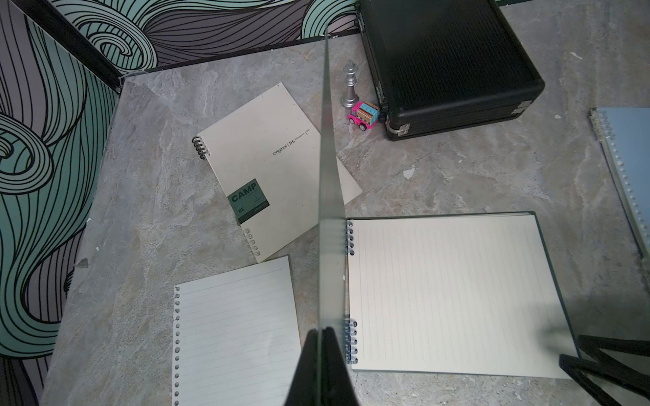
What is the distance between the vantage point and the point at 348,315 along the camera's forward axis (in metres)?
0.301

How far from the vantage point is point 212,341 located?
311mm

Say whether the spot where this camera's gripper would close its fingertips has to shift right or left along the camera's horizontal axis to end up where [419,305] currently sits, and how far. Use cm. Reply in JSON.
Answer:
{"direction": "right", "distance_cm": 12.8}

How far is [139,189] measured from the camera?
407 mm

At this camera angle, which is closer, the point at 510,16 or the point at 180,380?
the point at 180,380

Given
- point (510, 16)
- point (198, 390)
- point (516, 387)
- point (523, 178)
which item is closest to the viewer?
point (516, 387)

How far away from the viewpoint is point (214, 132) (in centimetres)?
42.3

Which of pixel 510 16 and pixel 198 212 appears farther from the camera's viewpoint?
pixel 510 16

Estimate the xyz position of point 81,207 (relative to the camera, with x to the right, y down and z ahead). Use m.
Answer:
(-0.468, 0.000, 0.445)

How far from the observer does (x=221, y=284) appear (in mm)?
335

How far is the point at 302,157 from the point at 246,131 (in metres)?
0.121

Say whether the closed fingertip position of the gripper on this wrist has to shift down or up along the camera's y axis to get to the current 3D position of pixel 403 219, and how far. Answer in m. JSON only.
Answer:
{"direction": "up", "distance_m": 0.034}

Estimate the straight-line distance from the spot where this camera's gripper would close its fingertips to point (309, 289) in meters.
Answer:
0.231

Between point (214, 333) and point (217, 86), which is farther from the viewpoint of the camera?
point (217, 86)

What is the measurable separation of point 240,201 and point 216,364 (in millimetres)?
216

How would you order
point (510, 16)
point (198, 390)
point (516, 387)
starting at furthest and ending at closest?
1. point (510, 16)
2. point (198, 390)
3. point (516, 387)

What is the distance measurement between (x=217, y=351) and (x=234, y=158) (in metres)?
0.277

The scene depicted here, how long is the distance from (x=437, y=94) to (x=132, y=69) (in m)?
0.661

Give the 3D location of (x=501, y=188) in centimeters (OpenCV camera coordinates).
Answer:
(26.3, -2.5, 33.0)

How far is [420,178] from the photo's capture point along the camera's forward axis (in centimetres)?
35.0

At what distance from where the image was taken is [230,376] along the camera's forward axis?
294 millimetres

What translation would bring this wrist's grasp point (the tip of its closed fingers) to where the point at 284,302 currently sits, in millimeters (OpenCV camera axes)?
(-50, 73, 220)

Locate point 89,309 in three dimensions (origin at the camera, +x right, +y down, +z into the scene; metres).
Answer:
(-0.353, 0.146, 0.346)

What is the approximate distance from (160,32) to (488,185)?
672mm

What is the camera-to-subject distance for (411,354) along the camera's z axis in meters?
0.279

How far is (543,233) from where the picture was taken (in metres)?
0.305

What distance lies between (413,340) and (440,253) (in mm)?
111
